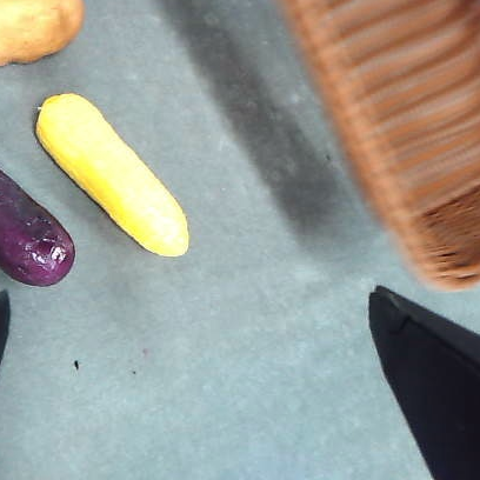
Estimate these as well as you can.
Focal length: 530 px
With the basket at pixel 418,80 and the yellow corn compared, the object at the smaller distance from the fingertips is the yellow corn.
Vertical direction of the yellow corn from the brown potato in the frame: down
To place the yellow corn at the brown potato, the robot would have to move it horizontally to the left in the image.
